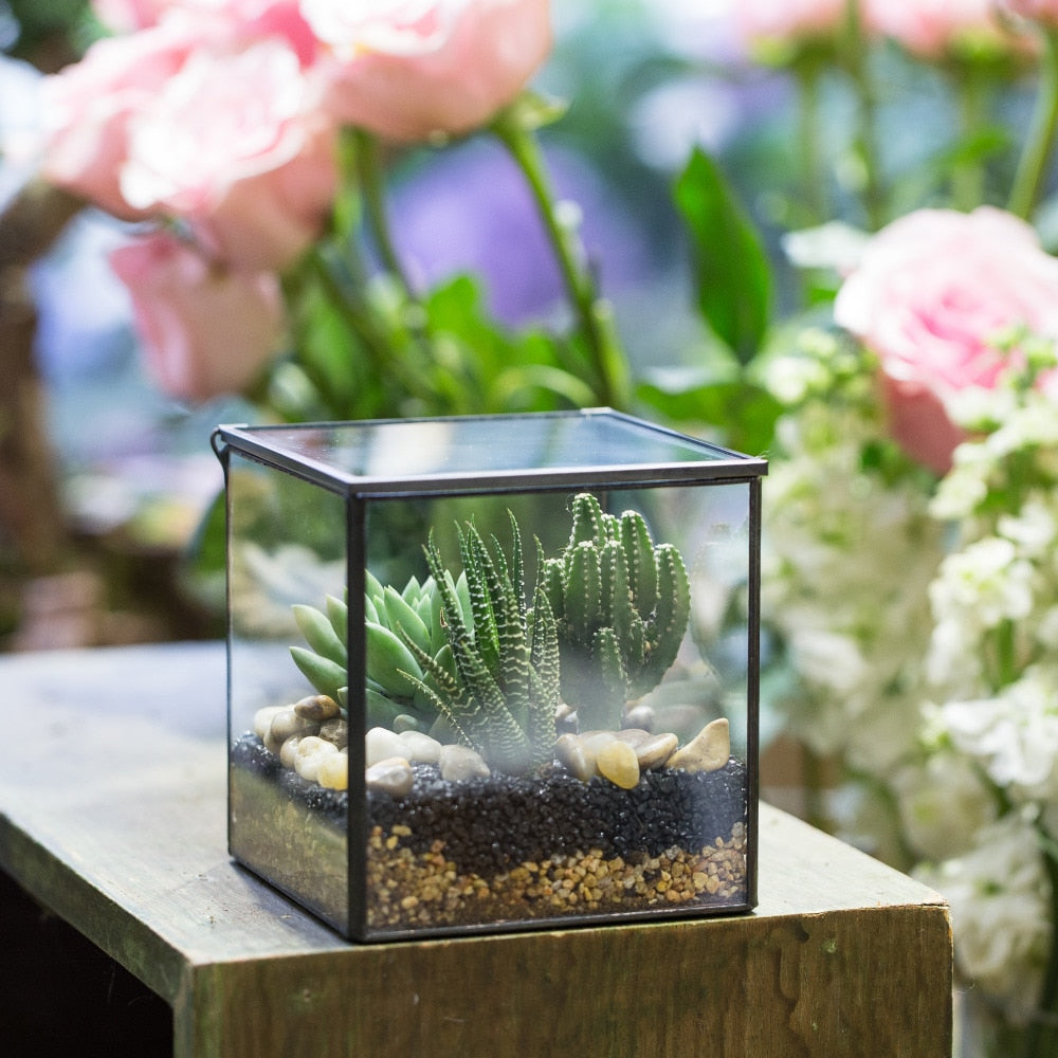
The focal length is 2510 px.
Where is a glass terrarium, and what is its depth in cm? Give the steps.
Position in the image: (494, 672)
Edge pixels: (227, 570), (752, 761)
Apparent span = sqrt((752 - 227)^2 + (761 - 570)^2) = 559 px
Actual span: about 13.4 cm
Distance = focal length * actual span / apparent span = 2510 * 13.4 / 559 = 60.2 cm
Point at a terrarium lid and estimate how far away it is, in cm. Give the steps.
Position in the image: (486, 451)
Edge pixels: (219, 451), (765, 463)
Apparent span = sqrt((765 - 219)^2 + (463 - 451)^2) = 546 px
Actual span: about 13.8 cm
Distance = focal length * actual span / apparent span = 2510 * 13.8 / 546 = 63.4 cm
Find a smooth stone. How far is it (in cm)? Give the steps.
Position in the image: (705, 749)
Edge pixels: (670, 767), (730, 730)
Apparent span = sqrt((730 - 670)^2 + (767 - 730)^2) = 70 px
Actual span: about 1.7 cm
Distance = focal length * actual span / apparent span = 2510 * 1.7 / 70 = 61.0 cm
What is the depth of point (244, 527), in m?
0.655
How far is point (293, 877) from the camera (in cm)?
62.3
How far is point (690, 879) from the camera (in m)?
0.613
